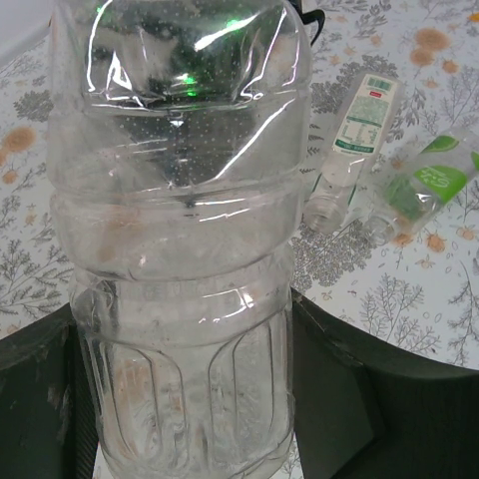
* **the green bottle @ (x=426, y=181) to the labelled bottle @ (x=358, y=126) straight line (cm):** 9
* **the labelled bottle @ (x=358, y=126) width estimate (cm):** 5
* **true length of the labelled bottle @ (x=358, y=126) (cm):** 19
